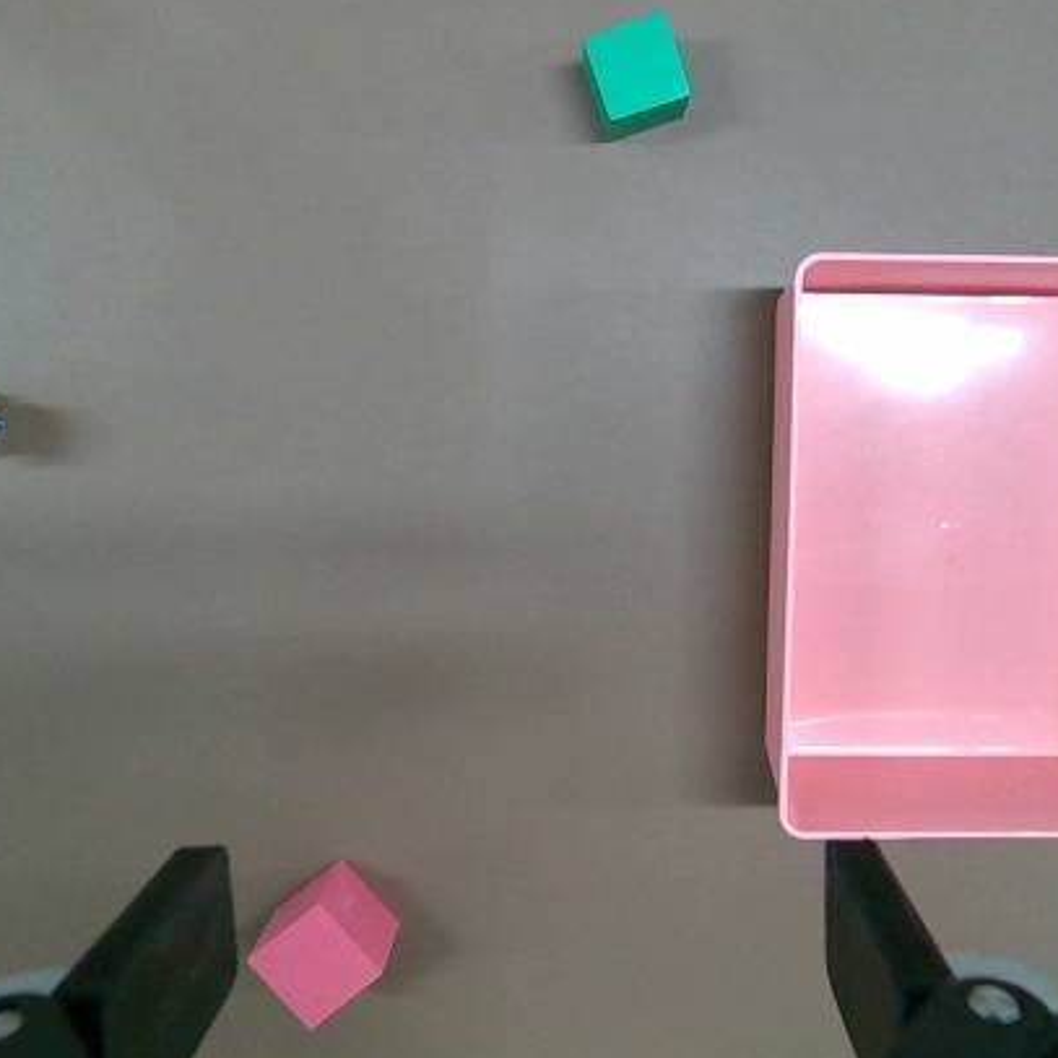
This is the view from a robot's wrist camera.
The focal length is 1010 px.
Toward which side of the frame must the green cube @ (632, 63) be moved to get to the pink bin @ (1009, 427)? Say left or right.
Right.

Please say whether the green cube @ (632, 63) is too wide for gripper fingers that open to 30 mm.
Yes.

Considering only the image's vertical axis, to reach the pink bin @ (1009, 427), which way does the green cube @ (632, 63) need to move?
Down.

